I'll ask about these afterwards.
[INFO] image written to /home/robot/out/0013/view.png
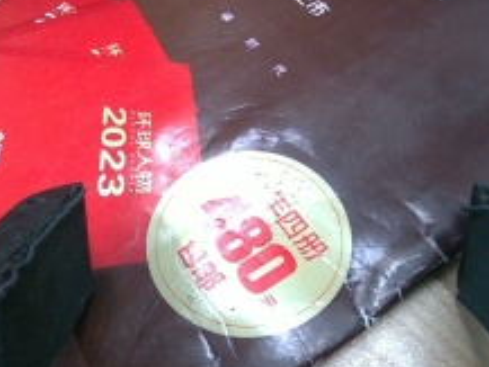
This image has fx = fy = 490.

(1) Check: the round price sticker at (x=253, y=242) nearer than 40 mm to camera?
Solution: no
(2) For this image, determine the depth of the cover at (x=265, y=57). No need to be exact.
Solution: 130 mm
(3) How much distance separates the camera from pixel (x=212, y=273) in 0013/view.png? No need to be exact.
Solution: 101 mm
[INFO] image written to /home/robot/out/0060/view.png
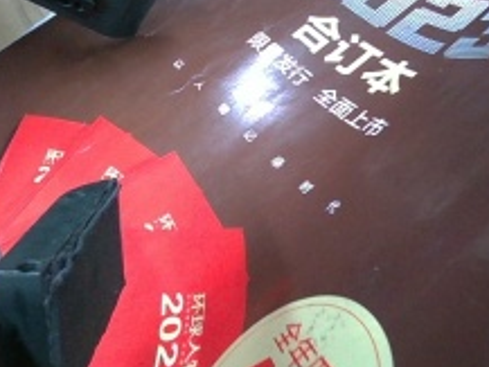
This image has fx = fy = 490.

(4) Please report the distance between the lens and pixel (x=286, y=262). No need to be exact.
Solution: 96 mm
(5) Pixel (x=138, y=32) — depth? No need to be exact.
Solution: 175 mm
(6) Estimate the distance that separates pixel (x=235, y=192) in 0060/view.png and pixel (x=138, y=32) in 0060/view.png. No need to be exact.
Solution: 81 mm
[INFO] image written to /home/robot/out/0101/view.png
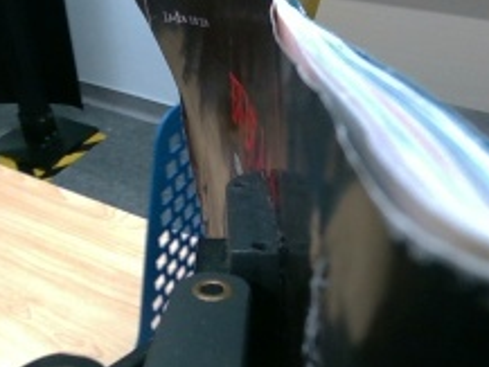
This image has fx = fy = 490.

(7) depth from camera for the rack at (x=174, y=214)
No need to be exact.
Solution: 376 mm
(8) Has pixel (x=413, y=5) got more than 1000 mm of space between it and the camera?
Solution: yes
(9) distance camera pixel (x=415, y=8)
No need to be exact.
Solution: 1316 mm
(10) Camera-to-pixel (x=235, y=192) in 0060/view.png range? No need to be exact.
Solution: 129 mm
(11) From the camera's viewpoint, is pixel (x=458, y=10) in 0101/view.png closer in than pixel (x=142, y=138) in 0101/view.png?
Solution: yes
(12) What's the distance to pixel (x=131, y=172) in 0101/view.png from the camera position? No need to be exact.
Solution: 1743 mm
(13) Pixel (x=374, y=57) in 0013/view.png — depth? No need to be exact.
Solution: 128 mm
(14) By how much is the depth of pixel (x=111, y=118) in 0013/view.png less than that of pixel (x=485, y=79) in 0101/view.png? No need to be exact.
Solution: 1223 mm
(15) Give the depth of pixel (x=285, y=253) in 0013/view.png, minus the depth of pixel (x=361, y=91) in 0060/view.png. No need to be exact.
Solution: -30 mm
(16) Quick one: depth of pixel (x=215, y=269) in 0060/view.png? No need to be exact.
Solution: 120 mm
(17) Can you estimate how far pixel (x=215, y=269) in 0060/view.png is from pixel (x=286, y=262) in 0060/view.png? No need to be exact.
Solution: 29 mm
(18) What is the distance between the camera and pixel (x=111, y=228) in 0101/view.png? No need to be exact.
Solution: 630 mm
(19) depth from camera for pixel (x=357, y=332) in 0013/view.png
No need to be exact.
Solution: 96 mm
